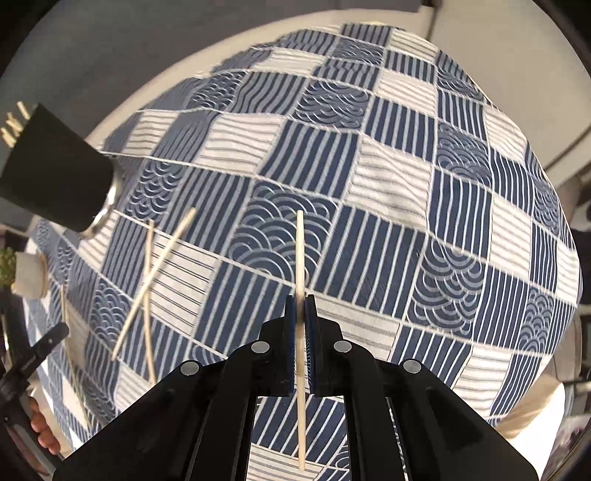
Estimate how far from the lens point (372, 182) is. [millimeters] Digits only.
179
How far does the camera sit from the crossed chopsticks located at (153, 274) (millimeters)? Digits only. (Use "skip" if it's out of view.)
184
